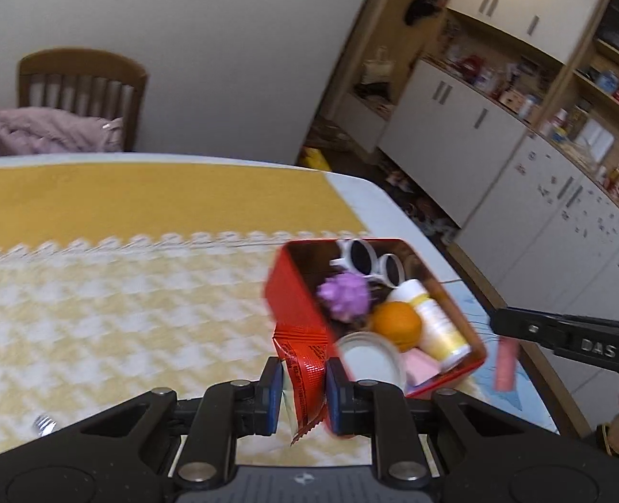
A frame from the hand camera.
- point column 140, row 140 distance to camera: 1.097 meters
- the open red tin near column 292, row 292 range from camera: 0.321 meters
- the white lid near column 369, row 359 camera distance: 0.307 meters
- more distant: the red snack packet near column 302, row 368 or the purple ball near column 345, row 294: The purple ball
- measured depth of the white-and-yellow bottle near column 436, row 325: 0.360 meters
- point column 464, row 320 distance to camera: 0.371 meters
